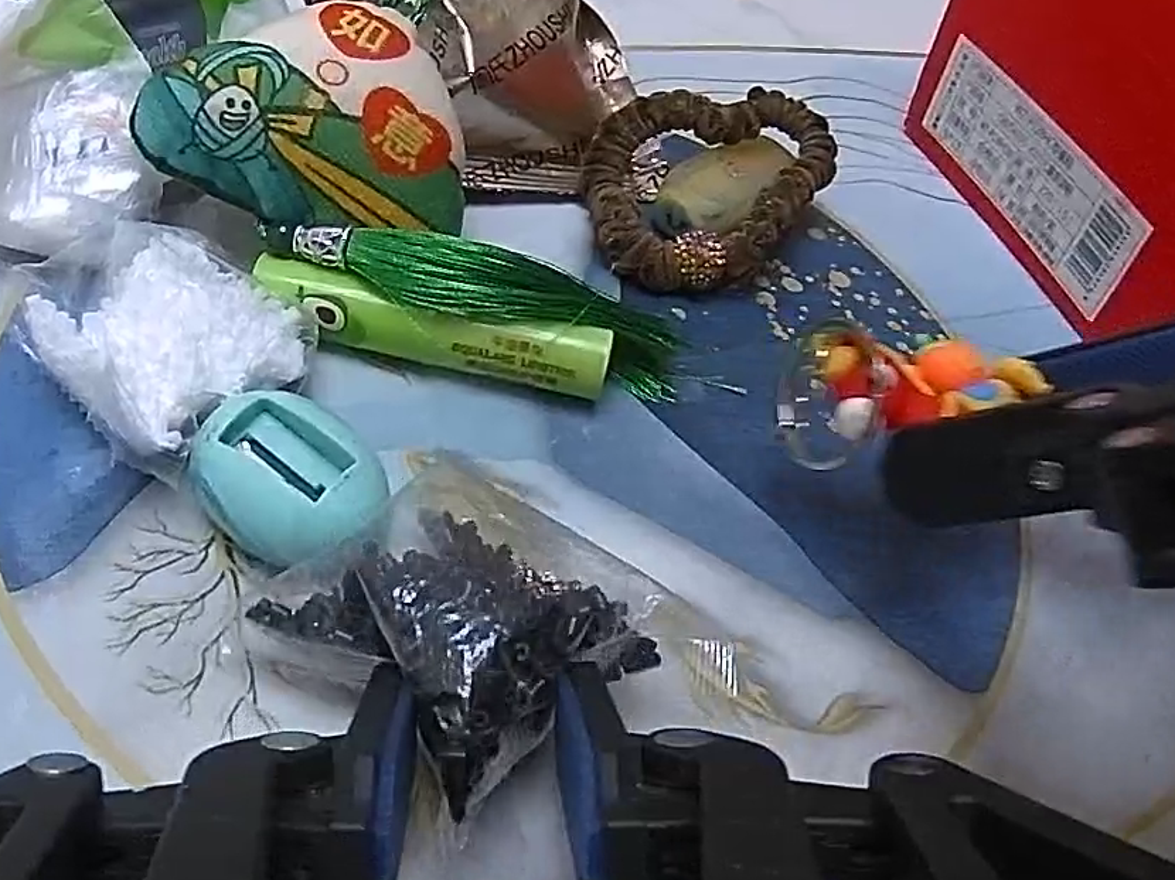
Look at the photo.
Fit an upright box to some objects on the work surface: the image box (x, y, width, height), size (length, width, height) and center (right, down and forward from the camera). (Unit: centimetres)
- green tube: [253, 255, 360, 145], [7.8, 1.0, 1.7], [-3.5, -2.2, 22.8] cm

